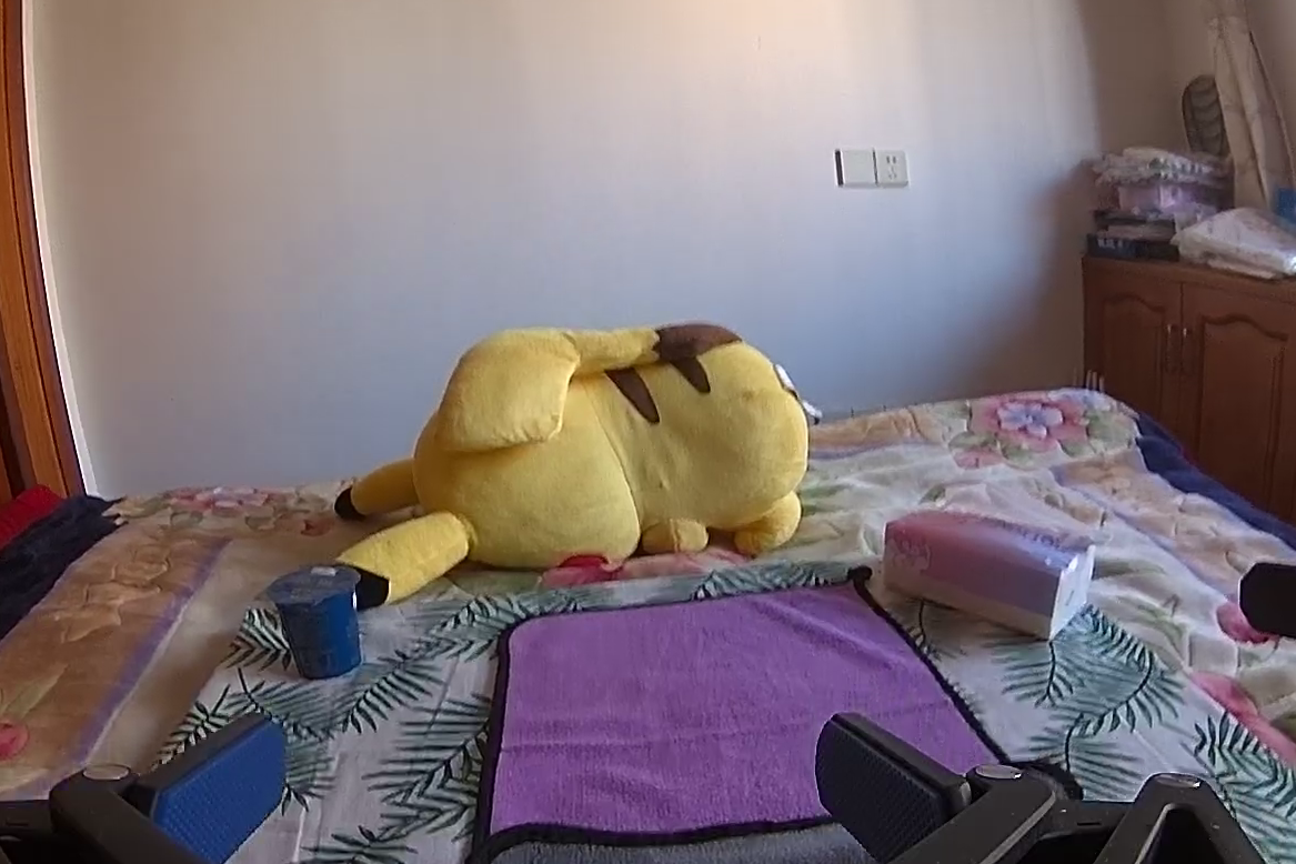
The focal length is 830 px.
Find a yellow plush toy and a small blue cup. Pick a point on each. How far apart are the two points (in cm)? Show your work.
Yellow plush toy: at (615, 459), depth ≈ 75.8 cm
Small blue cup: at (321, 622), depth ≈ 55.1 cm
Offset across the image ≈ 25.0 cm
Depth offset = 75.8 − 55.1 = 20.7 cm
Total distance = √(offset across the image² + depth offset²) = √(25.0² + 20.7²) = 32.5 cm
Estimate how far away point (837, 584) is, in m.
0.622
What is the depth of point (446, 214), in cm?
163.1
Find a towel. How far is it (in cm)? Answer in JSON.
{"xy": [714, 703], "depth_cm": 48.7}
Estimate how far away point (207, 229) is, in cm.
161.8
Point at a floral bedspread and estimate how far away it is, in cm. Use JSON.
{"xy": [128, 604], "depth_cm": 68.4}
